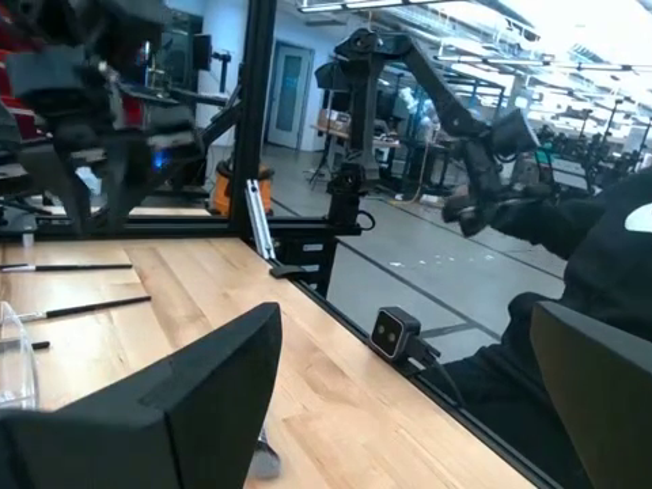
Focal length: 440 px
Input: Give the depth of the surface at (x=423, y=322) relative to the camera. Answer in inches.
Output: 96.6 inches
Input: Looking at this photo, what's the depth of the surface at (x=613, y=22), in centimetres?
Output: 394.7 centimetres
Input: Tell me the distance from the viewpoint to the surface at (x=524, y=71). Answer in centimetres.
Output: 429.6 centimetres
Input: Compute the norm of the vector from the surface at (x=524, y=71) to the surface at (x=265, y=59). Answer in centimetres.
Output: 439.6 centimetres
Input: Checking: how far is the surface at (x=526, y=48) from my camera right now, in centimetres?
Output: 425.2 centimetres
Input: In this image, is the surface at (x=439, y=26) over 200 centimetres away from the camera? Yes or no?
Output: Yes
